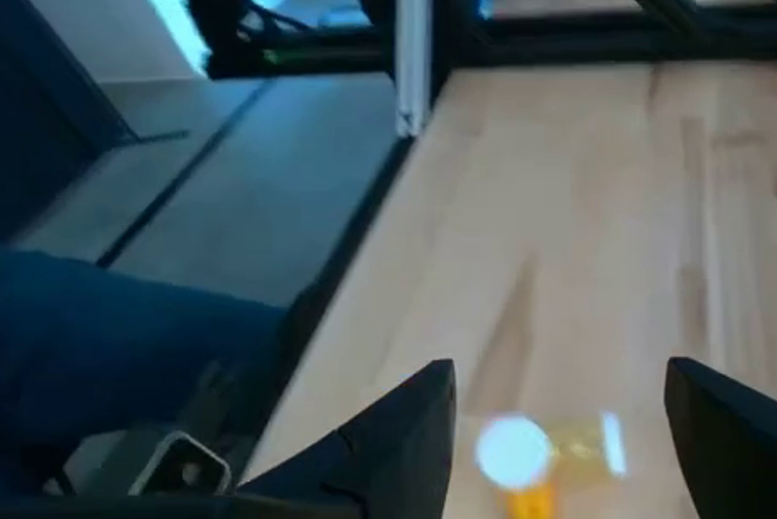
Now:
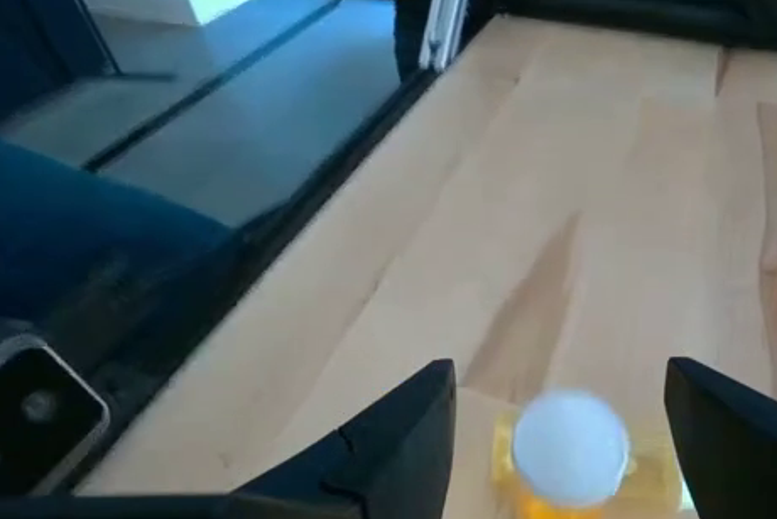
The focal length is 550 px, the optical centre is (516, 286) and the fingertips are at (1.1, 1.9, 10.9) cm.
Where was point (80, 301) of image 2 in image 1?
[197, 400]
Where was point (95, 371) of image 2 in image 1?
[216, 442]
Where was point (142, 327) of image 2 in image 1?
[236, 405]
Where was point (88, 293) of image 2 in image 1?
[201, 393]
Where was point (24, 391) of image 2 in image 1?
[181, 467]
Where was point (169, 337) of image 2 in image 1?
[254, 407]
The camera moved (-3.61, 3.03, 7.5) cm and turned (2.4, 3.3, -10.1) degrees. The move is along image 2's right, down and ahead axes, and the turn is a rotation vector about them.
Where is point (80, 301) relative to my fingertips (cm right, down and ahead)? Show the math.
In image 1: (197, 400)
Lens distortion: small
Without the rotation = (197, 400) rotated by (-2.4, -3.3, 10.1) degrees = (133, 365)
Disparity in y = 365 - 301 = 64 px
Pixels from centre = 365 - 286 = 79 px
Depth = (focal length * move down - pixels from centre * move ahead) / disparity = (550 * 3.03 - 79 * 7.5) / 64 = (1666.5 - 592.5) / 64 = 1074 / 64 = 16.8 cm
Right of the camera ≈ -13.5 cm
Down from the camera ≈ 0.5 cm
Offset = (right, down, depth) - fingertips = (-13.5, 0.5, 16.8) - (1.1, 1.9, 10.9) = (-14.6, -1.4, 5.9) cm
Between the fingers? no
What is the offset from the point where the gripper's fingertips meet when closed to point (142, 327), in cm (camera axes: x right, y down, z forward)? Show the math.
In image 1: (236, 405)
Lens distortion: small
Without the rotation = (236, 405) rotated by (-2.4, -3.3, 10.1) degrees = (173, 377)
Disparity in y = 377 - 327 = 50 px
Pixels from centre = 377 - 286 = 91 px
Depth = (focal length * move down - pixels from centre * move ahead) / disparity = (550 * 3.03 - 91 * 7.5) / 50 = (1666.5 - 682.5) / 50 = 984 / 50 = 19.7 cm
Right of the camera ≈ -13.6 cm
Down from the camera ≈ 1.5 cm
Offset = (right, down, depth) - fingertips = (-13.6, 1.5, 19.7) - (1.1, 1.9, 10.9) = (-14.7, -0.4, 8.8) cm
Between the fingers? no
